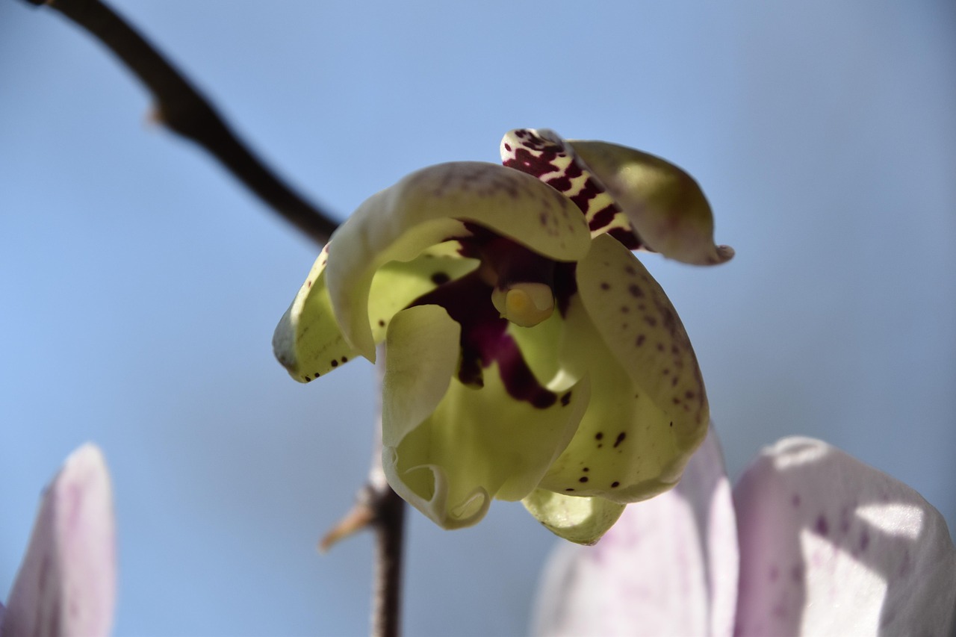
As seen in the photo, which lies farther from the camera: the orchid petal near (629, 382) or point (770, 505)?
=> point (770, 505)
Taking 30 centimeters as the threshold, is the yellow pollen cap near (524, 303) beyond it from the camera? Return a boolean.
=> false
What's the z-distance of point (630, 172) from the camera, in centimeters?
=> approximately 10.1 centimeters
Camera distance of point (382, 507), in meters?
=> approximately 0.151 meters
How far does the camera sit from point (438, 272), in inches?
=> approximately 5.0 inches
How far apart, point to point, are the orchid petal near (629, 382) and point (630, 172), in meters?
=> approximately 0.023 meters
